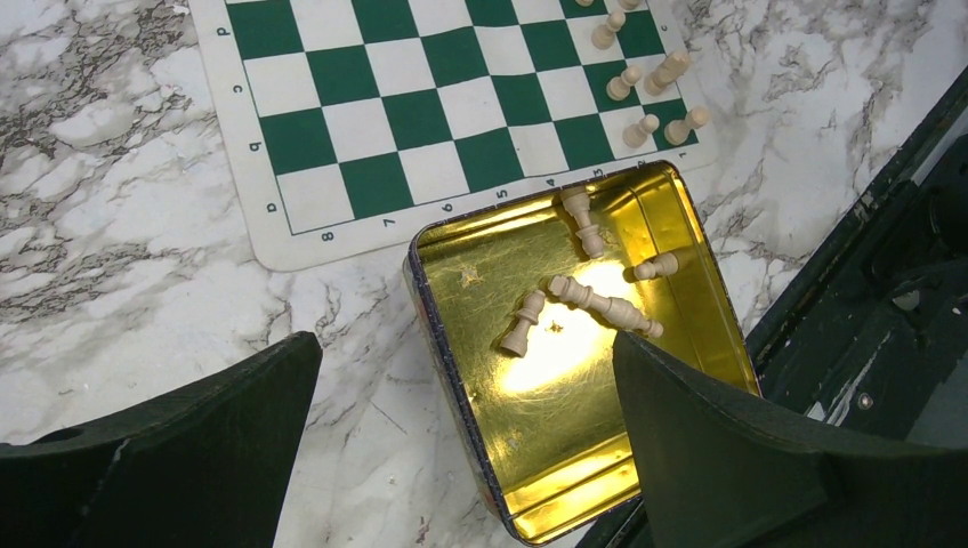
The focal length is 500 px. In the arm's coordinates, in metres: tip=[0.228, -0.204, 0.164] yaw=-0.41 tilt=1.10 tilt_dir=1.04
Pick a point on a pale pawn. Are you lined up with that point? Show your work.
Pale pawn: pixel (515, 339)
Going straight down, the gripper lands at: (413, 365)
Error right in the picture ≈ 0.058 m
Error up in the picture ≈ 0.015 m
Picture right, in the arm's axes = (cos(yaw), sin(yaw)) = (cos(-0.41), sin(-0.41)) = (0.917, -0.399)
Picture up, in the arm's axes = (-sin(yaw), cos(yaw)) = (0.399, 0.917)
Move = error right × picture right + error up × picture up = 0.058 × (0.917, -0.399) + 0.015 × (0.399, 0.917) = (0.059, -0.009) m
Goal = tip + move = (0.228, -0.204) + (0.059, -0.009) = (0.287, -0.213) m
Length of the move = √(0.059² + (-0.009)²) = 0.060 m
Lined up (within 0.02 m)? 0.060 ≥ 0.02, so no
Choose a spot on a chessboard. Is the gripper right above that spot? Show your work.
Chessboard: pixel (411, 111)
Going straight down, the gripper lands at: (413, 365)
Error right in the picture ≈ -0.007 m
Error up in the picture ≈ 0.159 m
Picture right, in the arm's axes = (cos(yaw), sin(yaw)) = (cos(-0.41), sin(-0.41)) = (0.917, -0.399)
Picture up, in the arm's axes = (-sin(yaw), cos(yaw)) = (0.399, 0.917)
Move = error right × picture right + error up × picture up = -0.007 × (0.917, -0.399) + 0.159 × (0.399, 0.917) = (0.057, 0.149) m
Goal = tip + move = (0.228, -0.204) + (0.057, 0.149) = (0.285, -0.055) m
Length of the move = √(0.057² + 0.149²) = 0.160 m
Lined up (within 0.02 m)? 0.160 ≥ 0.02, so no
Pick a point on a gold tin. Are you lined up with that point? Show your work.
Gold tin: pixel (535, 410)
Going straight down, the gripper lands at: (413, 365)
Error right in the picture ≈ 0.075 m
Error up in the picture ≈ -0.026 m
Picture right, in the arm's axes = (cos(yaw), sin(yaw)) = (cos(-0.41), sin(-0.41)) = (0.917, -0.399)
Picture up, in the arm's axes = (-sin(yaw), cos(yaw)) = (0.399, 0.917)
Move = error right × picture right + error up × picture up = 0.075 × (0.917, -0.399) + (-0.026) × (0.399, 0.917) = (0.058, -0.054) m
Goal = tip + move = (0.228, -0.204) + (0.058, -0.054) = (0.286, -0.258) m
Length of the move = √(0.058² + (-0.054)²) = 0.079 m
Lined up (within 0.02 m)? 0.079 ≥ 0.02, so no
